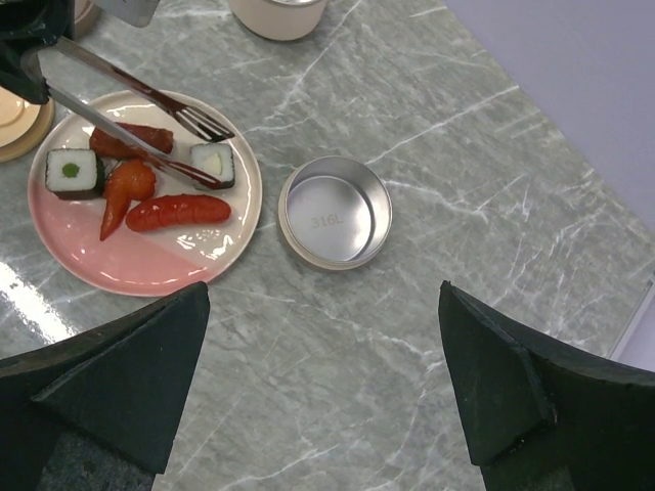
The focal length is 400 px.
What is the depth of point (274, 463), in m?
0.38
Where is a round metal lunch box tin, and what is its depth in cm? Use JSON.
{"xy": [335, 204], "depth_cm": 44.7}
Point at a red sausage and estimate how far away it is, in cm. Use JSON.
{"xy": [160, 212], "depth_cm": 36.8}
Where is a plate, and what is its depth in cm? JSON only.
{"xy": [154, 263], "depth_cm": 38.1}
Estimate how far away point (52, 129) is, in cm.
38.7
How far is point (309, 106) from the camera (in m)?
0.47
